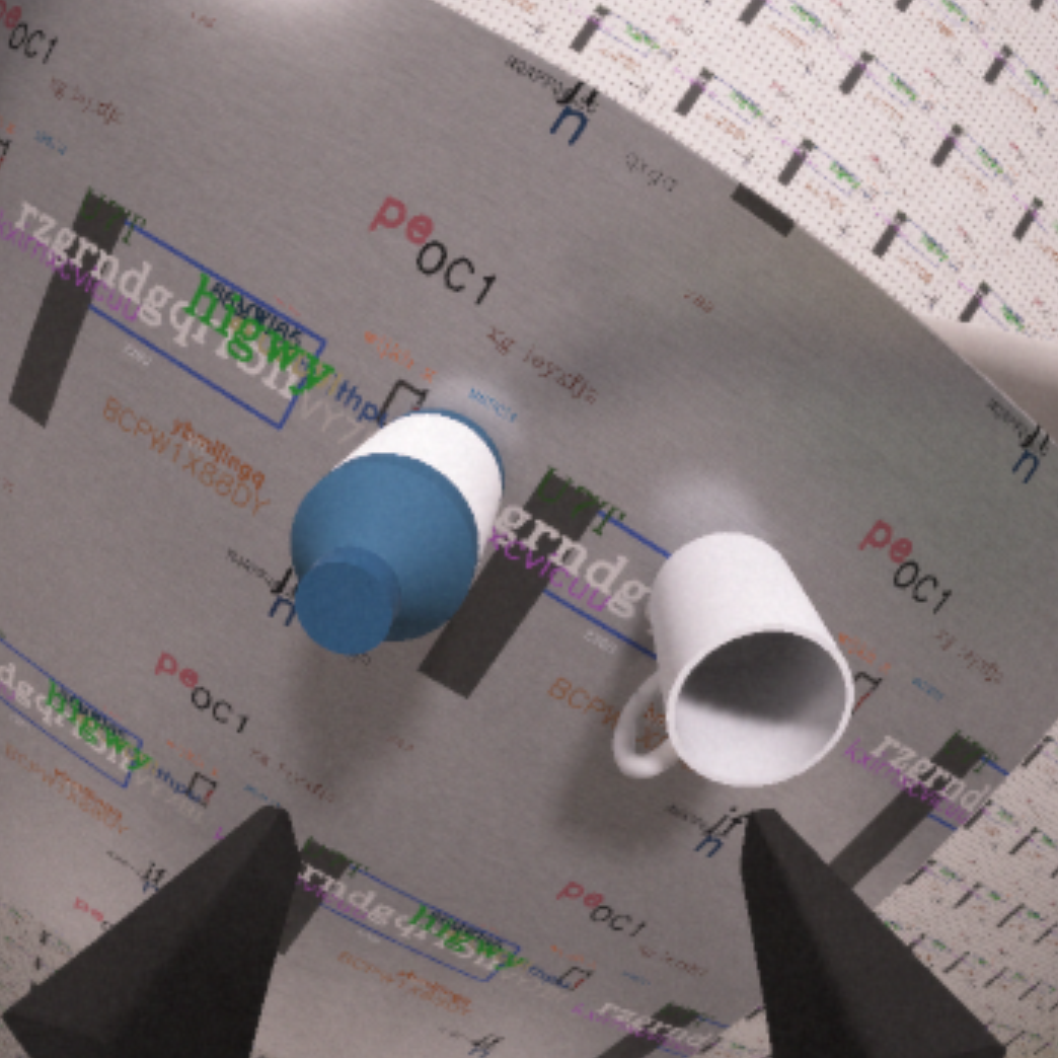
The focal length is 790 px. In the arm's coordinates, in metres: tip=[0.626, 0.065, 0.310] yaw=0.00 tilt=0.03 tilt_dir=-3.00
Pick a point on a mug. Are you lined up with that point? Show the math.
Mug: pixel (749, 682)
Where the gripper would land: (562, 479)
Offset right in the picture ≈ 0.088 m
Offset up in the picture ≈ -0.094 m
Picture right, in the arm's axes = (cos(yaw), sin(yaw)) = (cos(0.00), sin(0.00)) = (1.000, 0.000)
Picture up, in the arm's axes = (-sin(yaw), cos(yaw)) = (0.000, 1.000)
Move = offset right * picture right + offset up * picture up = 0.088 * (1.000, 0.000) + (-0.094) * (0.000, 1.000) = (0.088, -0.094) m
Goal = tip + move = (0.626, 0.065) + (0.088, -0.094) = (0.714, -0.029) m
Length of the move = sqrt(0.088^2 + (-0.094)^2) = 0.129 m
Lined up (within 0.02 m)? 0.129 >= 0.02, so no
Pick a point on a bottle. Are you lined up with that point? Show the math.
Bottle: pixel (396, 533)
Where the gripper would land: (562, 479)
Offset right in the picture ≈ -0.047 m
Offset up in the picture ≈ 0.016 m (measured in the arm's xy plane; from this camera angle, the point appears below the landing spot)
Picture right, in the arm's axes = (cos(yaw), sin(yaw)) = (cos(0.00), sin(0.00)) = (1.000, 0.000)
Picture up, in the arm's axes = (-sin(yaw), cos(yaw)) = (0.000, 1.000)
Move = offset right * picture right + offset up * picture up = -0.047 * (1.000, 0.000) + 0.016 * (0.000, 1.000) = (-0.047, 0.016) m
Goal = tip + move = (0.626, 0.065) + (-0.047, 0.016) = (0.579, 0.081) m
Length of the move = sqrt((-0.047)^2 + 0.016^2) = 0.050 m
Lined up (within 0.02 m)? 0.050 >= 0.02, so no
